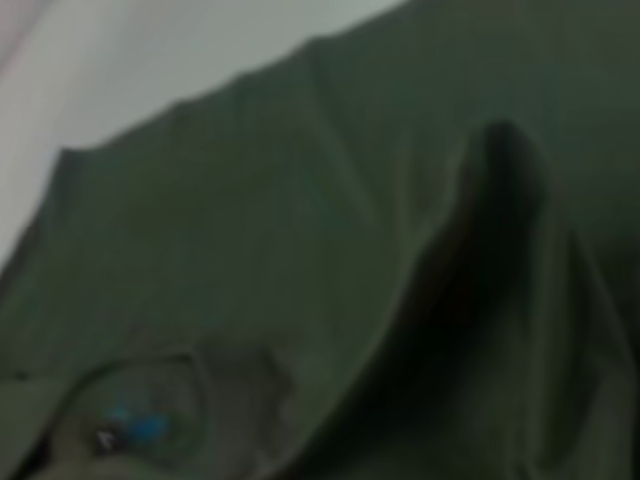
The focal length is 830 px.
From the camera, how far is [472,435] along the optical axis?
0.972 feet

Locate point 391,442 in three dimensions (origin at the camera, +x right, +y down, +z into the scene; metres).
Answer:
(0.027, 0.076, 0.315)

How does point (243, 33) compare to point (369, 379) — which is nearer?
point (369, 379)

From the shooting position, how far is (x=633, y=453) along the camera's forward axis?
0.261 m

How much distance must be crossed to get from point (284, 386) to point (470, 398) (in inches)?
3.79

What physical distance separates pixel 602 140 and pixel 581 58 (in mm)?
64

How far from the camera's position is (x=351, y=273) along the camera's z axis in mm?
396

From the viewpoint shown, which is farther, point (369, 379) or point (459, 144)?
point (459, 144)

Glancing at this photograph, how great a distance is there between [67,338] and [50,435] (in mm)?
78

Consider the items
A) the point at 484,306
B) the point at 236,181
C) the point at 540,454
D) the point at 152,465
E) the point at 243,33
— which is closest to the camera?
the point at 540,454

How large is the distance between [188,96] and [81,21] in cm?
44.1

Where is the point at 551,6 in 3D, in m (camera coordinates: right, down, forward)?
(0.123, -0.125, 0.445)

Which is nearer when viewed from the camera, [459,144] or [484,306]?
[484,306]

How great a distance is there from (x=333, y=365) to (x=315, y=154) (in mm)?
167

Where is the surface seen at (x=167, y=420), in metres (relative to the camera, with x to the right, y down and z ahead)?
(-0.074, 0.087, 0.406)

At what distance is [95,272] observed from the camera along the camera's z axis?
560 mm

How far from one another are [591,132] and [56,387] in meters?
0.327

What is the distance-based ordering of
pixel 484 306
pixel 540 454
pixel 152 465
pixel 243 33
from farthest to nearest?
pixel 243 33
pixel 152 465
pixel 484 306
pixel 540 454

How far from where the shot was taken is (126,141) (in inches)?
26.78

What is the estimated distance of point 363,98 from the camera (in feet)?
1.639

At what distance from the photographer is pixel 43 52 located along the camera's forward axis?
1043mm

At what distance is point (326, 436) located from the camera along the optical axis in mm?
336

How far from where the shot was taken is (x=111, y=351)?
0.480 m
